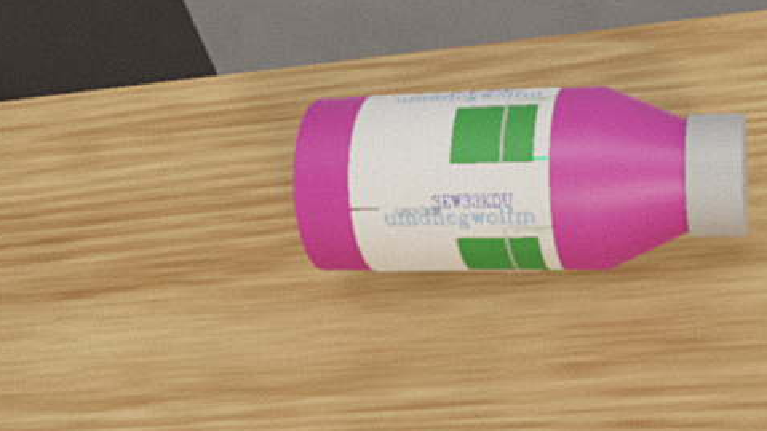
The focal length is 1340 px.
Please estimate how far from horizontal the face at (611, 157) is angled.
roughly 37 degrees
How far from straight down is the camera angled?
roughly 44 degrees
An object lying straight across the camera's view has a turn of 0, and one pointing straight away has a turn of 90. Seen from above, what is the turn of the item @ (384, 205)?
roughly 11 degrees
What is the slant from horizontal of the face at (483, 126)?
roughly 7 degrees
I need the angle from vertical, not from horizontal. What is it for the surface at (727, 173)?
roughly 49 degrees
